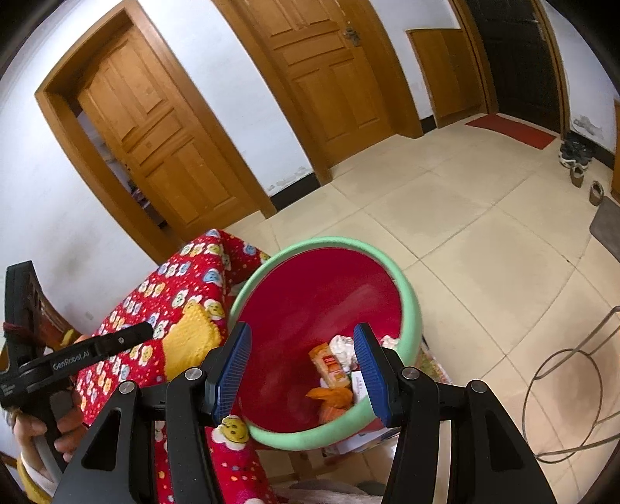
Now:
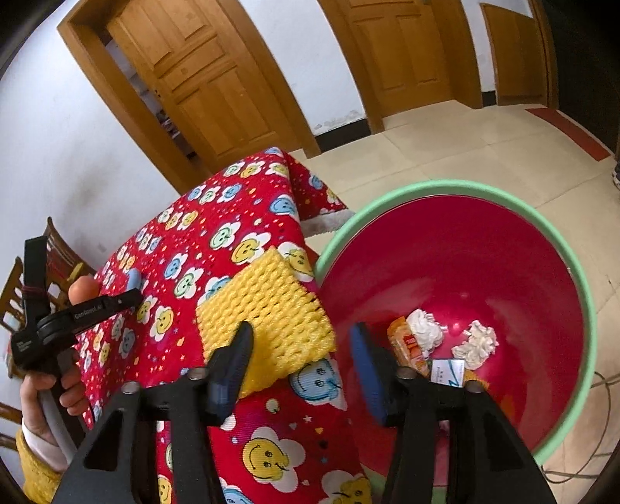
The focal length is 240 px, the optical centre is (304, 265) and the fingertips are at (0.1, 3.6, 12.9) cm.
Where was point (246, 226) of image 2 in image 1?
[190, 292]
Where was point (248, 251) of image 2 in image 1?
[190, 306]
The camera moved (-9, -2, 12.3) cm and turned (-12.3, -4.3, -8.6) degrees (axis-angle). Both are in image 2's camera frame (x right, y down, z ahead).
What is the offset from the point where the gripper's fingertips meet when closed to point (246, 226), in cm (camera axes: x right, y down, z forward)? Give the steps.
In image 1: (190, 292)
Lens distortion: too large to triangulate
Depth: about 22.3 cm
Right of the camera: about -5.6 cm
Down from the camera: about -3.7 cm
From the fingertips = (right, down, depth) - fingertips = (-5.6, -3.7, 22.3) - (0.1, 3.6, 12.9) = (-5.7, -7.3, 9.4) cm
Between the fingers? no
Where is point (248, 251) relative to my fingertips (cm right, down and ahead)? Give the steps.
In image 1: (190, 306)
Lens distortion: too large to triangulate
Depth: about 19.7 cm
Right of the camera = (x - centre x) * depth / focal length = (248 - 304) * 19.7 / 240 = -4.6 cm
Down from the camera = (y - centre y) * depth / focal length = (251 - 265) * 19.7 / 240 = -1.1 cm
From the fingertips = (right, down, depth) - fingertips = (-4.6, -1.1, 19.7) - (0.1, 3.6, 12.9) = (-4.7, -4.7, 6.8) cm
Between the fingers? no
